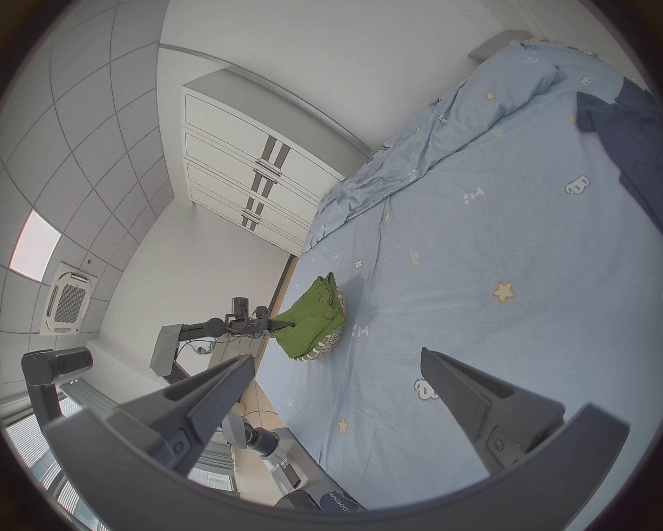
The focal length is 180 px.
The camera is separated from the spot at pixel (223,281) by 3.13 metres.
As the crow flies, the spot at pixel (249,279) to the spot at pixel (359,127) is 3.12 metres.
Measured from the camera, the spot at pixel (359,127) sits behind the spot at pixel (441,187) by 0.90 metres.
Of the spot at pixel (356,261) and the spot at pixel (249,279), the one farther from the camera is the spot at pixel (249,279).
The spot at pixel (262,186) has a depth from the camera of 1.58 metres.
